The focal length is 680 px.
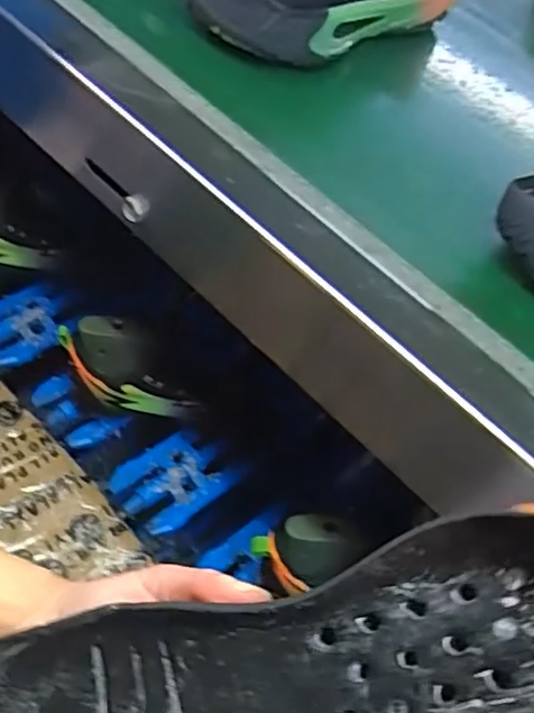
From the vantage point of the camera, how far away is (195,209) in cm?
42.2

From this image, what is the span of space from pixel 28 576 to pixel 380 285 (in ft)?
0.768

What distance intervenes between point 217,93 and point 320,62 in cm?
7.7

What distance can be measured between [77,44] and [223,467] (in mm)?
446

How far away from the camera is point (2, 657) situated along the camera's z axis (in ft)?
0.843

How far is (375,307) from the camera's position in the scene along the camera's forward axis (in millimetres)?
372

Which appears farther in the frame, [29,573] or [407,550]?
[29,573]

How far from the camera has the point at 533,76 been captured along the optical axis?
616mm

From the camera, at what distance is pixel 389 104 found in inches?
20.58

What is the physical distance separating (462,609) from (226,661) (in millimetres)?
89

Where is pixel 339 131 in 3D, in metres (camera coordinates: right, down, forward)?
(0.045, -0.138, 0.483)

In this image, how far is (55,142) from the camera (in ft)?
1.663

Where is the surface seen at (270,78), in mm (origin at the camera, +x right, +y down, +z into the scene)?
(0, -175, 493)

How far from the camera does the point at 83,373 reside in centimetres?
71.7

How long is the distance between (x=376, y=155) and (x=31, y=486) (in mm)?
440

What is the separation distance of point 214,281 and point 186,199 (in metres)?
0.050

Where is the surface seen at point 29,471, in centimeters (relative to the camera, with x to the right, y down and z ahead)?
(-24.2, 12.2, 66.9)

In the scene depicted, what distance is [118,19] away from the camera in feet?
1.650

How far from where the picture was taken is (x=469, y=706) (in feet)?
0.673
